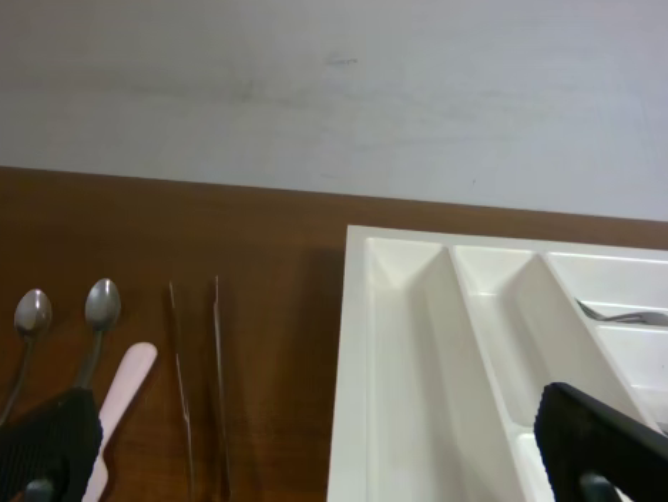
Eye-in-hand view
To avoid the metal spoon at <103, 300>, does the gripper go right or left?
right
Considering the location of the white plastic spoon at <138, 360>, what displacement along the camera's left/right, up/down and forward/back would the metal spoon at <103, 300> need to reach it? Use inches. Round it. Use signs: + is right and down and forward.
[+2, +2, -2]
